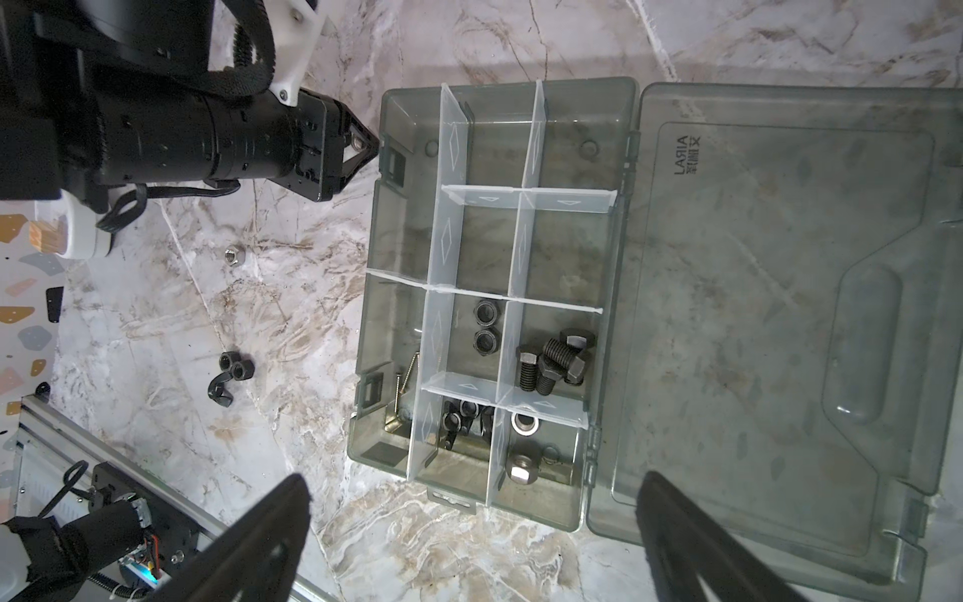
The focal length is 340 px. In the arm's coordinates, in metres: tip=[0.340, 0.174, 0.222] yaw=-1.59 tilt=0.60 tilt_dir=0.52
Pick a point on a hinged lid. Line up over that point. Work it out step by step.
Hinged lid: at (787, 322)
Spot straight below the gripper: (547, 378)
Gap right in the image ≈ 0.164 m
Gap up in the image ≈ 0.040 m
Image right, in the arm's axes = (cos(yaw), sin(yaw)) = (cos(-1.59), sin(-1.59)) = (-0.019, -1.000)
Image up, in the arm's axes = (-sin(yaw), cos(yaw)) = (1.000, -0.019)
Move = gap right · image right + gap up · image up = 0.164 · (-0.019, -1.000) + 0.040 · (1.000, -0.019) = (0.037, -0.165) m
Goal = tip + move = (0.340, 0.174) + (0.037, -0.165) = (0.377, 0.009) m
Length of the move = √(0.037² + (-0.165)²) = 0.169 m
Already lined up (within 0.02 m)? 0.169 ≥ 0.02, so no
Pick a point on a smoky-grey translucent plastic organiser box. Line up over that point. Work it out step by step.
Smoky-grey translucent plastic organiser box: at (734, 227)
Spot straight below the gripper: (547, 378)
Gap right in the image ≈ 0.133 m
Gap up in the image ≈ 0.106 m
Image right, in the arm's axes = (cos(yaw), sin(yaw)) = (cos(-1.59), sin(-1.59)) = (-0.019, -1.000)
Image up, in the arm's axes = (-sin(yaw), cos(yaw)) = (1.000, -0.019)
Move = gap right · image right + gap up · image up = 0.133 · (-0.019, -1.000) + 0.106 · (1.000, -0.019) = (0.103, -0.135) m
Goal = tip + move = (0.340, 0.174) + (0.103, -0.135) = (0.443, 0.039) m
Length of the move = √(0.103² + (-0.135)²) = 0.170 m
Already lined up (within 0.02 m)? 0.170 ≥ 0.02, so no
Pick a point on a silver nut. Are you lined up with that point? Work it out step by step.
Silver nut: at (235, 252)
Spot straight below the gripper: (547, 378)
Gap right in the image ≈ -0.358 m
Gap up in the image ≈ 0.115 m
Image right, in the arm's axes = (cos(yaw), sin(yaw)) = (cos(-1.59), sin(-1.59)) = (-0.019, -1.000)
Image up, in the arm's axes = (-sin(yaw), cos(yaw)) = (1.000, -0.019)
Move = gap right · image right + gap up · image up = -0.358 · (-0.019, -1.000) + 0.115 · (1.000, -0.019) = (0.122, 0.356) m
Goal = tip + move = (0.340, 0.174) + (0.122, 0.356) = (0.462, 0.530) m
Length of the move = √(0.122² + 0.356²) = 0.376 m
Lined up (within 0.02 m)? 0.376 ≥ 0.02, so no
